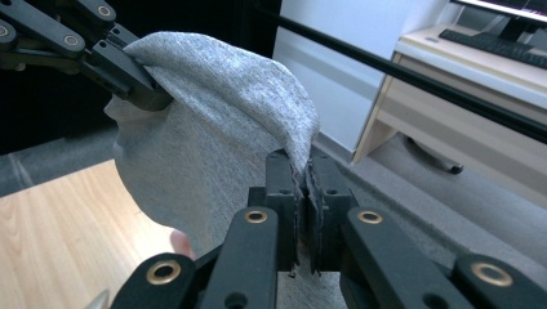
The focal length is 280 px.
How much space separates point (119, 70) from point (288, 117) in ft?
0.325

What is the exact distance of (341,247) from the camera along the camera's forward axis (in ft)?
0.251

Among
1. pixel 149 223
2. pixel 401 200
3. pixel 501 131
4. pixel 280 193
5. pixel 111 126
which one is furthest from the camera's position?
pixel 111 126

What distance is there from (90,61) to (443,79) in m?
1.308

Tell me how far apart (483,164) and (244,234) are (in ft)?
4.693

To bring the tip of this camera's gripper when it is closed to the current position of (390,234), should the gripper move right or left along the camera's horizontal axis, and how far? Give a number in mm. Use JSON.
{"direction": "right", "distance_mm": 17}

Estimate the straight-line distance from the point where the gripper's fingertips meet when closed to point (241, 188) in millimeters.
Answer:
35

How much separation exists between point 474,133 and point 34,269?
56.22 inches

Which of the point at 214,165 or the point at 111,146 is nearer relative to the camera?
the point at 214,165

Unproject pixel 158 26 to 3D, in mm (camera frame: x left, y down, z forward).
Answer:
(524, -585, 1272)

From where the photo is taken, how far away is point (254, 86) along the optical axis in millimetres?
106

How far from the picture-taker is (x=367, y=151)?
1.665 metres

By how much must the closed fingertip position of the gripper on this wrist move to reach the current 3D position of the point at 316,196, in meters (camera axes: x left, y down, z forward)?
(-0.004, 0.006, -0.029)

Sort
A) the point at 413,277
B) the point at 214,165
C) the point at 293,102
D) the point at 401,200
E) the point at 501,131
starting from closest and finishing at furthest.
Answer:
the point at 413,277, the point at 293,102, the point at 214,165, the point at 501,131, the point at 401,200

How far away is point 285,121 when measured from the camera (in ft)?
0.320

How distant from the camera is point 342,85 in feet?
4.904

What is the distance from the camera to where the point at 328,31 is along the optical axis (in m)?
1.421

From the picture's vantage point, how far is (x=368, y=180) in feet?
5.048

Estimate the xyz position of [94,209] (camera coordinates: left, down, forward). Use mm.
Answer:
(323, 100, 505)

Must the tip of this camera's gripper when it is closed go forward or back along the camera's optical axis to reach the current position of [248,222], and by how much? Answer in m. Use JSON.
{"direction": "back", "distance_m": 0.047}

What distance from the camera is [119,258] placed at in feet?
1.450

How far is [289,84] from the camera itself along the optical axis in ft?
0.326

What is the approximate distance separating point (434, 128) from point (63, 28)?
1409mm

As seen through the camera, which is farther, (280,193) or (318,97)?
(318,97)

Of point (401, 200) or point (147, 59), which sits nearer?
point (147, 59)

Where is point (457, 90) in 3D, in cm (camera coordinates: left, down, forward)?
(-57.3, -19.8, 86.5)
